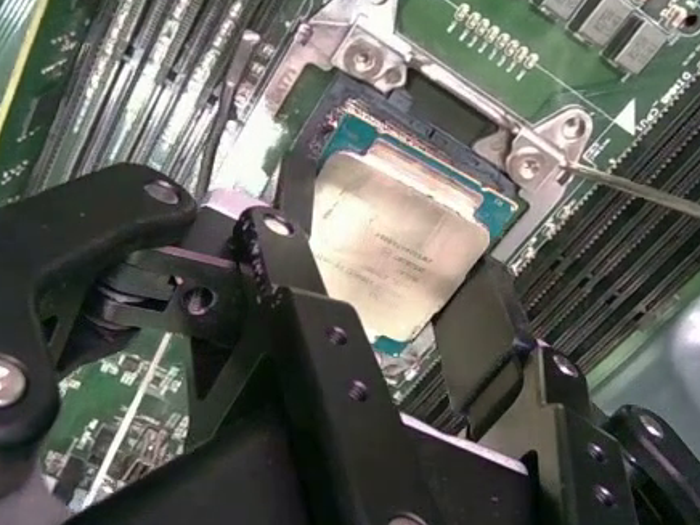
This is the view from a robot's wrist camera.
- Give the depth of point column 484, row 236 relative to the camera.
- 0.150 m, roughly.
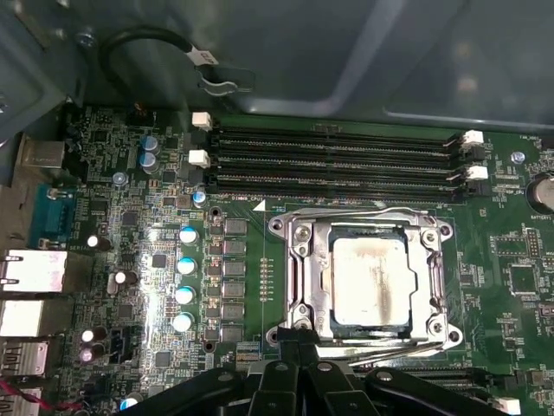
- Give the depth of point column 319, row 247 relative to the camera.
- 0.177 m, roughly.
